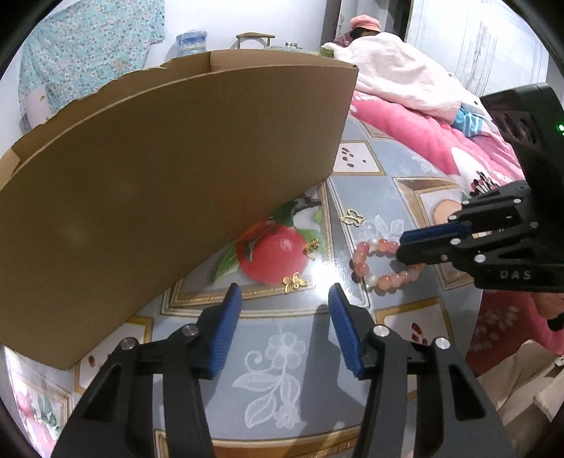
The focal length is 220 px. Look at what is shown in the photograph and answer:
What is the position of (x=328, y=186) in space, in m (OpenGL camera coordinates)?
(0.044, 0.048, -0.197)

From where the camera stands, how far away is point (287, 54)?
0.149 metres

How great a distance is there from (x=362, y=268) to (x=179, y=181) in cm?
12.4

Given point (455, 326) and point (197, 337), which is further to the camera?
point (455, 326)

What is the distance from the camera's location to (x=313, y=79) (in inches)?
3.81

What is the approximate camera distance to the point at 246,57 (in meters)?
0.179

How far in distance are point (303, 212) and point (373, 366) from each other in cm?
13.0

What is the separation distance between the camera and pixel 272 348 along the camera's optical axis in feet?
0.355

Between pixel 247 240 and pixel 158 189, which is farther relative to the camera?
pixel 247 240

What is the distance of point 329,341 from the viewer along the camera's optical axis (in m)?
0.112

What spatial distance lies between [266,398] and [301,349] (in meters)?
0.035

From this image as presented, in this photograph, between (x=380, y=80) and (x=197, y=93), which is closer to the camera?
(x=197, y=93)

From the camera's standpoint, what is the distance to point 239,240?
0.151 metres

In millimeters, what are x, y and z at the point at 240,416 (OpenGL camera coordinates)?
(-22, -92, -82)

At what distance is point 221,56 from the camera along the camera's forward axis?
19.6cm

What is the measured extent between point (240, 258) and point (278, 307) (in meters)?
0.041

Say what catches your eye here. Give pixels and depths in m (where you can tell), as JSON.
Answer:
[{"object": "gold butterfly charm", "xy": [352, 218], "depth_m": 0.173}, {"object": "small gold charm", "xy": [294, 282], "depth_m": 0.134}, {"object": "pink hat", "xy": [365, 25]}, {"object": "bracelet", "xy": [363, 262]}, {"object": "box wall", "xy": [176, 158], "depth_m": 0.073}]

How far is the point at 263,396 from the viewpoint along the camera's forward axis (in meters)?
0.091
